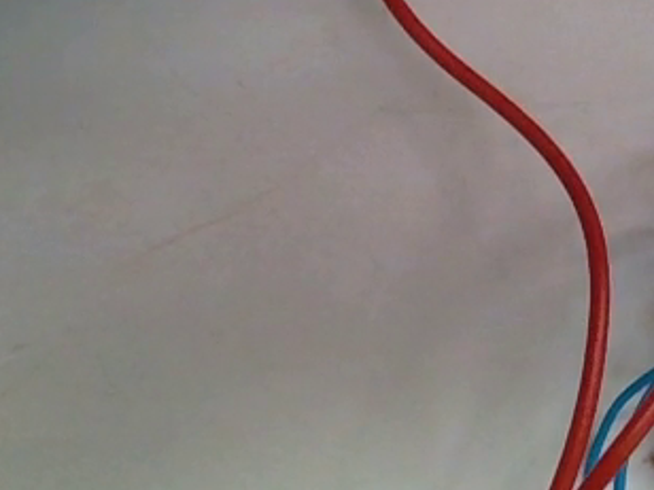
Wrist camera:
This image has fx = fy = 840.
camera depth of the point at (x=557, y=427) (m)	0.156
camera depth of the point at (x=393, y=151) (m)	0.156
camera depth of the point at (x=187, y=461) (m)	0.140
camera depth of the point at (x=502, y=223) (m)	0.159
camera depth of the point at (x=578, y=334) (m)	0.159
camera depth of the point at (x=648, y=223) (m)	0.167
